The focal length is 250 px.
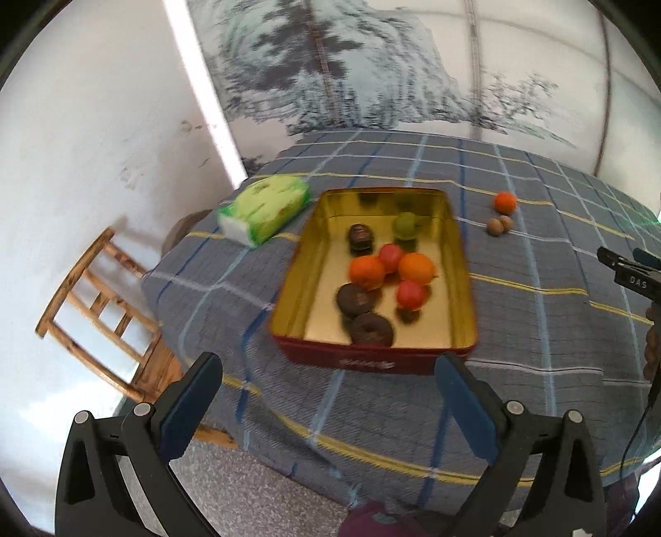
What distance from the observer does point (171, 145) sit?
0.77 meters

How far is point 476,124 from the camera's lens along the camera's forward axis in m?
0.61

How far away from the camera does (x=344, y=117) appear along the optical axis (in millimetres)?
762

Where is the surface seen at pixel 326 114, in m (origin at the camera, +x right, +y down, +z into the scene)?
(-0.008, -0.595, 0.771)

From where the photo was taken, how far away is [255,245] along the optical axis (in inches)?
14.04

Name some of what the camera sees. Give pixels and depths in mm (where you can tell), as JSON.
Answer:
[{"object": "wooden chair", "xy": [99, 314]}, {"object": "plaid tablecloth", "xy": [537, 331], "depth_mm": 199}, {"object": "green tissue pack", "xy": [265, 213], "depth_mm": 350}, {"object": "whole red tin", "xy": [372, 364], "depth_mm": 203}, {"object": "small orange fruit", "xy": [505, 203], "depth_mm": 312}]

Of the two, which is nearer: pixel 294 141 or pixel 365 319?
pixel 365 319

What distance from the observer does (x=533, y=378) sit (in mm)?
167

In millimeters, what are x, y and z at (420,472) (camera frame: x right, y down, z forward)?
(71, 148, 145)

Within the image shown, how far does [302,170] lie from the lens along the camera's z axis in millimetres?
538

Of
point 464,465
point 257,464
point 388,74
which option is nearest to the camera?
point 464,465

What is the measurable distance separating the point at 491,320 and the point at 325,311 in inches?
7.10

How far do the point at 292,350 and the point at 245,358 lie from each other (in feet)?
0.21

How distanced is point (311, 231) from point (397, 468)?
0.27 metres

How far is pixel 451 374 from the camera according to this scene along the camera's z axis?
3.40 inches

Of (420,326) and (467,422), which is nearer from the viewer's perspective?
(467,422)

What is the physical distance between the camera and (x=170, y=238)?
0.87m

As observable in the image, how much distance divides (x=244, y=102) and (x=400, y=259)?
0.96 m
